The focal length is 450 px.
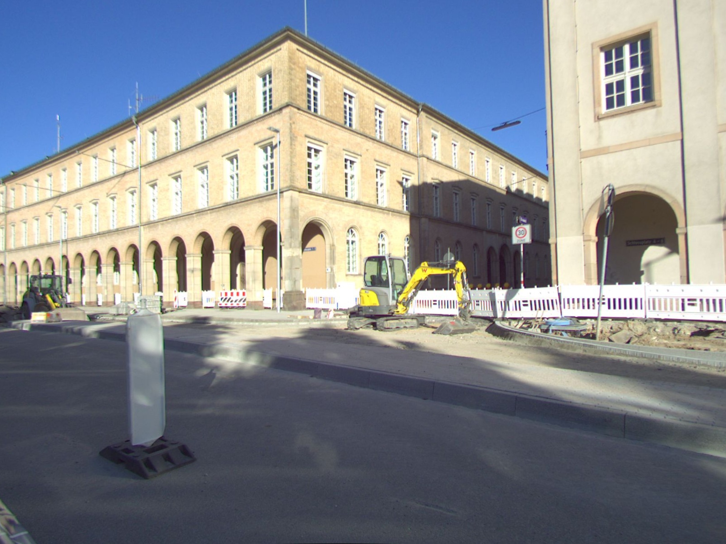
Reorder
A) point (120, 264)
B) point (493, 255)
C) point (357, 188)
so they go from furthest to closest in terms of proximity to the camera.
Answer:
point (493, 255)
point (120, 264)
point (357, 188)

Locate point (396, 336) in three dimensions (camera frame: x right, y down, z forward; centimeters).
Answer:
(91, 174, 1260)

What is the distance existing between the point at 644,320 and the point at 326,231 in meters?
15.6

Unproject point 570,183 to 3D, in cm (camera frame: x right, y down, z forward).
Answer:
(646, -270, 1444)

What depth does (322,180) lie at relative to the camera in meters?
24.4

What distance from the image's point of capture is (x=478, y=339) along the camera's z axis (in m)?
11.5

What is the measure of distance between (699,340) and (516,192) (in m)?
39.2

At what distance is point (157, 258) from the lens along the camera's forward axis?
119 ft

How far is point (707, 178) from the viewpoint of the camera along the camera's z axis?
40.5ft

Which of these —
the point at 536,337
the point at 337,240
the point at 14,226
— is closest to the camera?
the point at 536,337

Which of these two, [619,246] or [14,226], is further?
[14,226]

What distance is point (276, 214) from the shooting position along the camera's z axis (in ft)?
75.2

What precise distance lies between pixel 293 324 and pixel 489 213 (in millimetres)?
29381

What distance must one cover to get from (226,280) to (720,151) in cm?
2263

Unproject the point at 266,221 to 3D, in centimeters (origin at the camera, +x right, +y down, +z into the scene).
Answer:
(-510, -258, 2348)

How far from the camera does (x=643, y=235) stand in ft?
51.6

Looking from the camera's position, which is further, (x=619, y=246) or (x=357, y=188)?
(x=357, y=188)

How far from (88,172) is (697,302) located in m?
41.6

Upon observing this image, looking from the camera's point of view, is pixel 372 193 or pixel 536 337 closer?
pixel 536 337

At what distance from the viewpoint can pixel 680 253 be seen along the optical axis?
594 inches

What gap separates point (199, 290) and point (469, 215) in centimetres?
2231

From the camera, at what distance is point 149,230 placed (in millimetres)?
31234

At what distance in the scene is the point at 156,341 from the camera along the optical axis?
32.5ft
